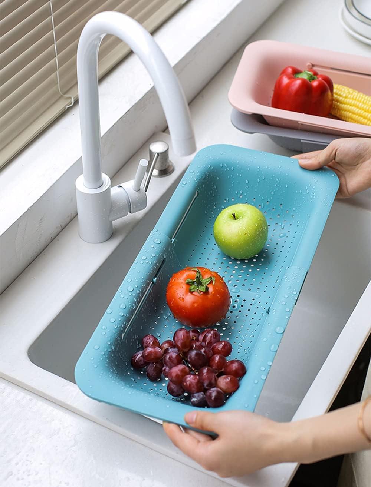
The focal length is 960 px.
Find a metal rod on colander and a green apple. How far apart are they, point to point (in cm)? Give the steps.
Metal rod on colander: at (143, 299), depth ≈ 116.5 cm
Green apple: at (240, 231), depth ≈ 122.7 cm
Offset in the image plane ≈ 14.9 cm
Depth offset = 122.7 − 116.5 = 6.2 cm
Total distance = √(offset in the image plane² + depth offset²) = √(14.9² + 6.2²) = 16.1 cm
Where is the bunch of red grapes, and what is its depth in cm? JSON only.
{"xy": [192, 365], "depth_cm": 108.9}
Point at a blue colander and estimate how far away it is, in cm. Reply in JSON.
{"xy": [242, 277], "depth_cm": 125.5}
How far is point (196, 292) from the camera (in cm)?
114.3
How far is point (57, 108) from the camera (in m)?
1.318
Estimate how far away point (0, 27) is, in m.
1.176
